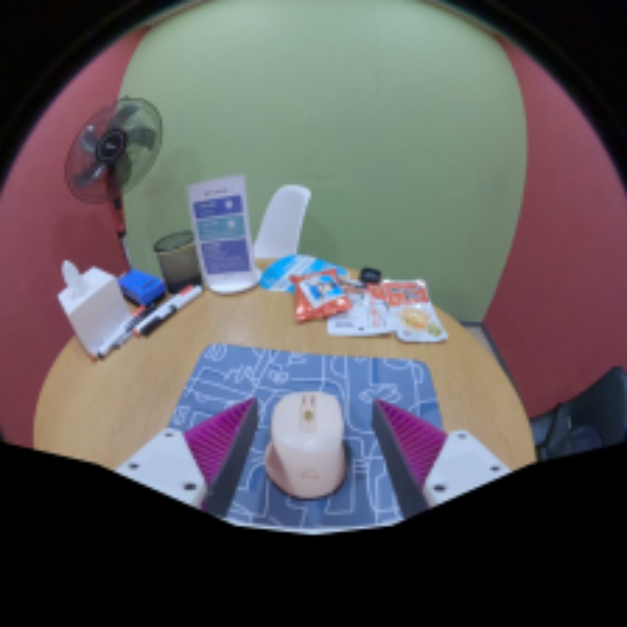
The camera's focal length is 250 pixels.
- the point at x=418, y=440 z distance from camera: 0.100 metres
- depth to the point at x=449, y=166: 0.886 metres
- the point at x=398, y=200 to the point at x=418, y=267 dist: 0.395 metres
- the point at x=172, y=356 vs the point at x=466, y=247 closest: the point at x=172, y=356
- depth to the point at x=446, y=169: 0.899 metres
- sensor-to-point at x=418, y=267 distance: 1.245 metres
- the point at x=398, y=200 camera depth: 1.033 metres
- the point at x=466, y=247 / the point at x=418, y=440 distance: 1.378 metres
